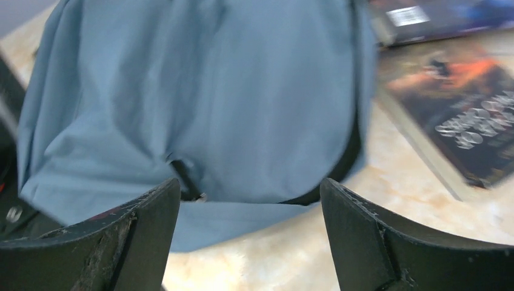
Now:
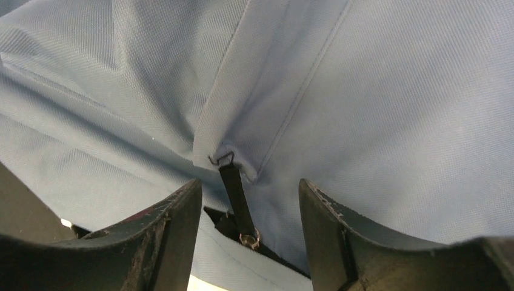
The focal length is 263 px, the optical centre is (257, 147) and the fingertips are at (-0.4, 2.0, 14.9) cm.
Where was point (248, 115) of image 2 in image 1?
[180, 136]
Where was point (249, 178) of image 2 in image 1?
[189, 166]
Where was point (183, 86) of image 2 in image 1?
[143, 131]
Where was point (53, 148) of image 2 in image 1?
[85, 196]
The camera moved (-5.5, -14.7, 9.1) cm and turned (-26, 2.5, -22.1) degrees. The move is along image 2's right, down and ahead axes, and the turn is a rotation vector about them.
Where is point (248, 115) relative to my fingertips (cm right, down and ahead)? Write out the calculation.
In image 1: (180, 136)
Lens distortion: small
With the camera's turn undone = (180, 136) rotated by (26, -2.5, 22.1) degrees = (191, -32)
Disparity in y = -32 - 115 = -147 px
Pixels from centre = -32 - 147 = -179 px
Depth = (focal length · move down - pixels from centre · move ahead) / disparity = (263 · (-14.7) - (-179) · 9.1) / (-147) = (-3866.1 - (-1628.9)) / (-147) = -2237.2 / (-147) = 15.2 cm
Right of the camera = (x - centre x) · depth / focal length = (248 - 257) · 15.2 / 263 = -0.5 cm
Down from the camera = (y - centre y) · depth / focal length = (115 - 147) · 15.2 / 263 = -1.8 cm
Offset = (right, down, depth) - fingertips = (-0.5, -1.8, 15.2) - (-0.4, 2.0, 14.9) = (-0.1, -3.8, 0.3) cm
Between the fingers? no
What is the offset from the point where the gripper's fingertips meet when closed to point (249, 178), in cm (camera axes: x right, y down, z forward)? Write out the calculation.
In image 1: (189, 166)
Lens distortion: small
With the camera's turn undone = (189, 166) rotated by (26, -2.5, 22.1) degrees = (192, 10)
Disparity in y = 10 - 178 = -168 px
Pixels from centre = 10 - 147 = -137 px
Depth = (focal length · move down - pixels from centre · move ahead) / disparity = (263 · (-14.7) - (-137) · 9.1) / (-168) = (-3866.1 - (-1246.7)) / (-168) = -2619.4 / (-168) = 15.6 cm
Right of the camera = (x - centre x) · depth / focal length = (249 - 257) · 15.6 / 263 = -0.5 cm
Down from the camera = (y - centre y) · depth / focal length = (178 - 147) · 15.6 / 263 = 1.8 cm
Offset = (right, down, depth) - fingertips = (-0.5, 1.8, 15.6) - (-0.4, 2.0, 14.9) = (-0.1, -0.2, 0.7) cm
Between the fingers? maybe
